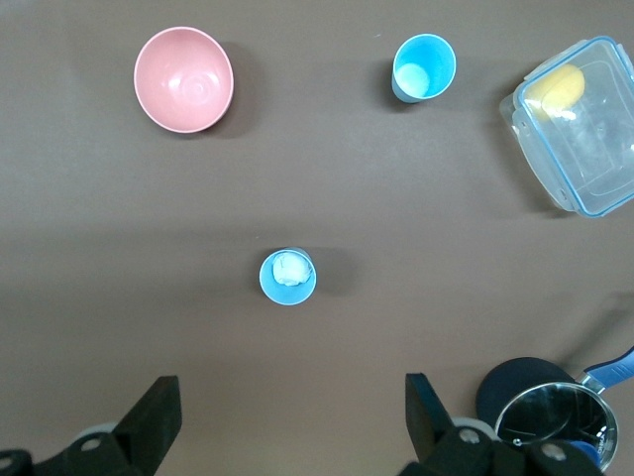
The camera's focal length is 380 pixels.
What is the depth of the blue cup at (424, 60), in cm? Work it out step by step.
Actual size ≈ 8.9 cm
Edges: (424, 34), (424, 98)
Size in pixels = 98 - 34 = 64 px
Distance from the camera = focal length × actual size / size in pixels = 380 × 8.9 / 64 = 52.8 cm
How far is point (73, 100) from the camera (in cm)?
56.7
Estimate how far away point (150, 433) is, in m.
0.12
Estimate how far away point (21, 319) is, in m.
0.63
